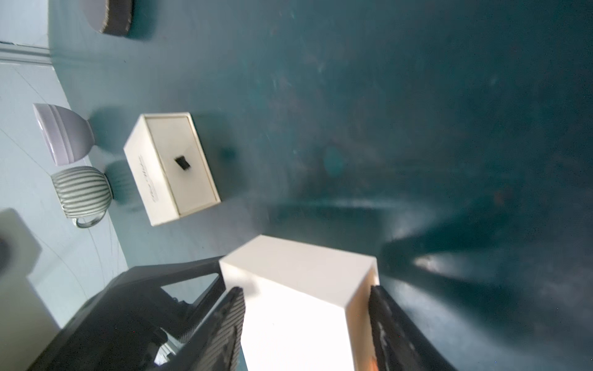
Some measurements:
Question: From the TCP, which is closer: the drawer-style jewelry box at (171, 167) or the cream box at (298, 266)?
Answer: The cream box

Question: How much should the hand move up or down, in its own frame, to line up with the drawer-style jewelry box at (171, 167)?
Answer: Up by 2.2 cm

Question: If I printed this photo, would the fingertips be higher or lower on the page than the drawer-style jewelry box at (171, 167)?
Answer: Lower

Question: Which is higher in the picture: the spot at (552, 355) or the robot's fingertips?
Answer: The robot's fingertips

